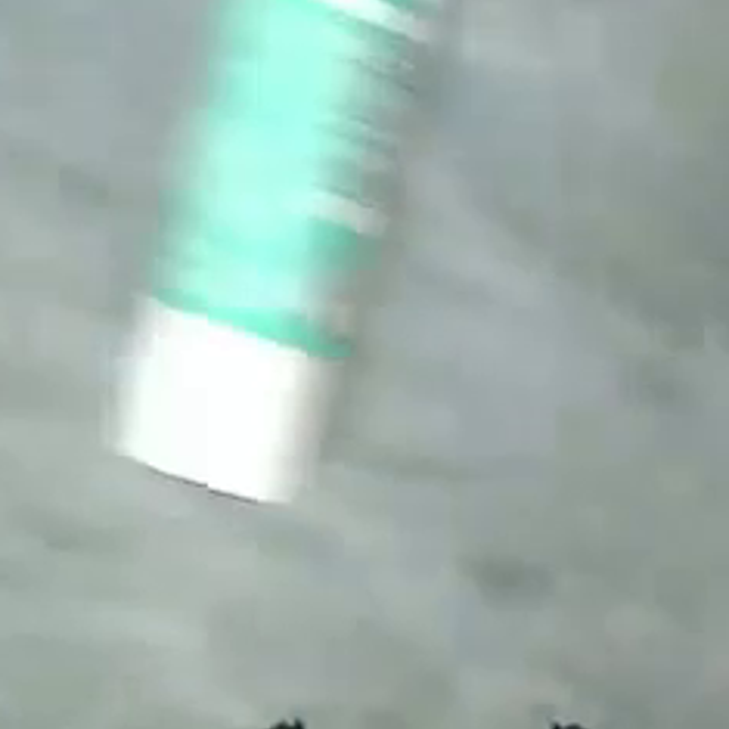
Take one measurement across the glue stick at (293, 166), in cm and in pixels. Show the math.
Real size ≈ 2.8 cm
Edges: (184, 144), (381, 185)
Apparent size = √((381 - 184)² + (185 - 144)²) = 201 px
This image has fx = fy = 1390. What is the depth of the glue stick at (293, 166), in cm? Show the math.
Distance from the camera = focal length × real size / apparent size = 1390 × 2.8 / 201 = 19.4 cm
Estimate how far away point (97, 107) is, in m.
0.195
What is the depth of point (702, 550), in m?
0.213
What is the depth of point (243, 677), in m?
0.217
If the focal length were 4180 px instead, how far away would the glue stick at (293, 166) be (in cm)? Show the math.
Distance from the camera = focal length × real size / apparent size = 4180 × 2.8 / 201 = 58.2 cm
